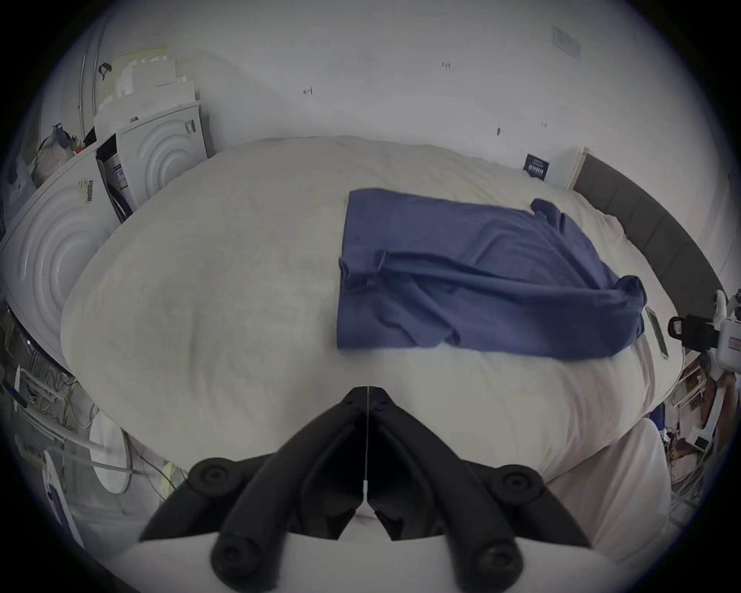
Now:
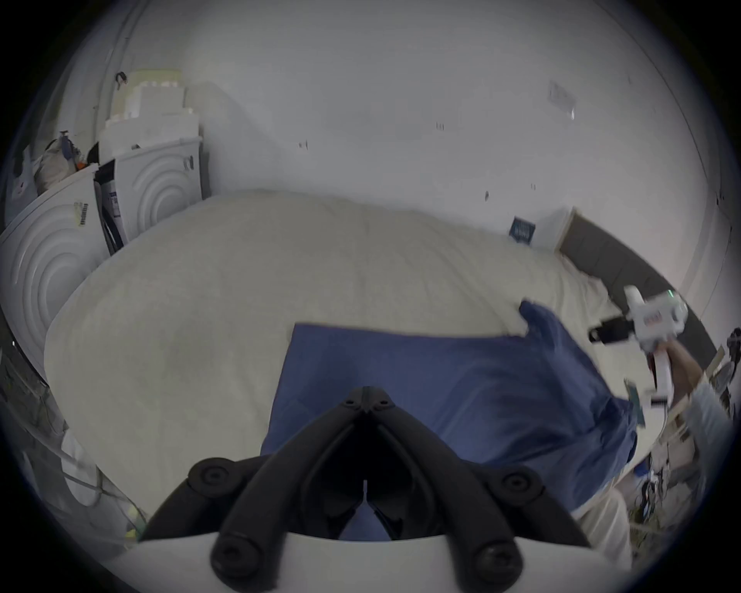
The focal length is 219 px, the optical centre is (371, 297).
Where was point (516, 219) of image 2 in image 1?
[530, 156]
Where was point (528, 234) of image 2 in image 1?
[542, 170]
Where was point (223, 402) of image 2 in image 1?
[266, 293]
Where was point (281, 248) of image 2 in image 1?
[305, 173]
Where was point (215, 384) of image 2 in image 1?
[256, 279]
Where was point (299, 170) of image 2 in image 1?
[306, 116]
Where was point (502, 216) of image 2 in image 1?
[515, 153]
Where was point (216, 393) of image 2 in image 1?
[258, 287]
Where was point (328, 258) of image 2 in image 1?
[354, 176]
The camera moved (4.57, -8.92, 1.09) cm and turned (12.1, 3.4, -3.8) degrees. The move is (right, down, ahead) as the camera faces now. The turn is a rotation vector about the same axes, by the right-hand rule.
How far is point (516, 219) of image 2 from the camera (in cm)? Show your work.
In image 1: (530, 156)
Lens distortion: too large to triangulate
Depth: about 102.6 cm
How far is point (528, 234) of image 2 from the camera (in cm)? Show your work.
In image 1: (542, 170)
Lens distortion: too large to triangulate
Depth: about 106.2 cm
